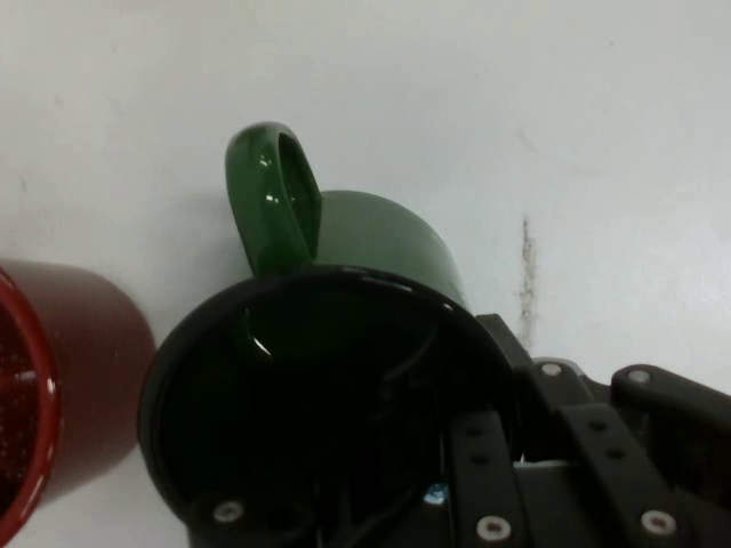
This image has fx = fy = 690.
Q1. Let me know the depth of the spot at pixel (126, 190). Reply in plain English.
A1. In this image, the depth of the spot at pixel (126, 190) is roughly 0.275 meters.

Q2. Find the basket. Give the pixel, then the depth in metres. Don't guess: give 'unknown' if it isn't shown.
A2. unknown

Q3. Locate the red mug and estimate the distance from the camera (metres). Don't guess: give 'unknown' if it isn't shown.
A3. (57, 388), 0.185 meters

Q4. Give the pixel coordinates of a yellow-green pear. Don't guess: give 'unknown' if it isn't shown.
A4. unknown

